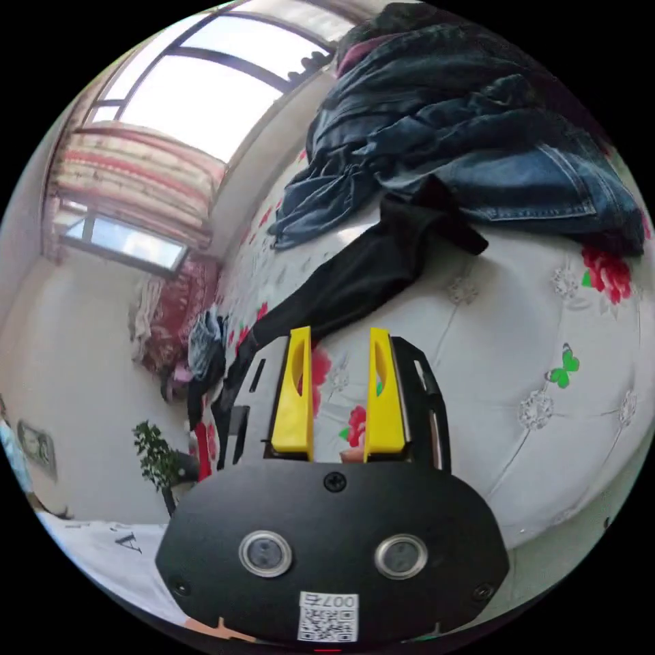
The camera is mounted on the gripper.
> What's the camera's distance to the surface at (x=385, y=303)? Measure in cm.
About 23.4 cm
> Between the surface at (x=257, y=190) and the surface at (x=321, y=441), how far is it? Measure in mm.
About 1577 mm
